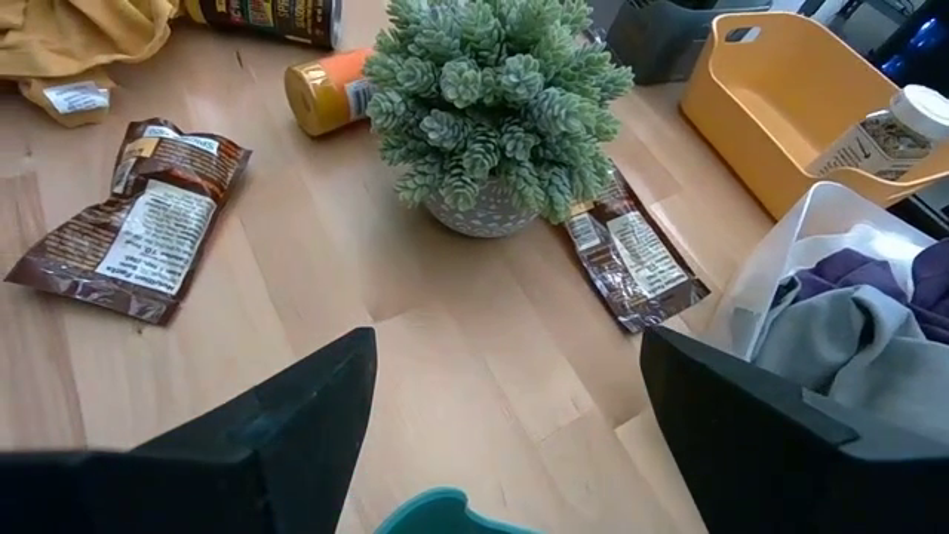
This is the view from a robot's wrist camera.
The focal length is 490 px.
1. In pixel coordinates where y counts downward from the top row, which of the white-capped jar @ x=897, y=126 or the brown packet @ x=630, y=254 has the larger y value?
The brown packet
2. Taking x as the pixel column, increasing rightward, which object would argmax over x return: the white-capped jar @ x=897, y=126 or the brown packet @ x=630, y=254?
The white-capped jar
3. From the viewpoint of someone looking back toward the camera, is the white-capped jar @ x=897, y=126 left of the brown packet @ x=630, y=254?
Yes
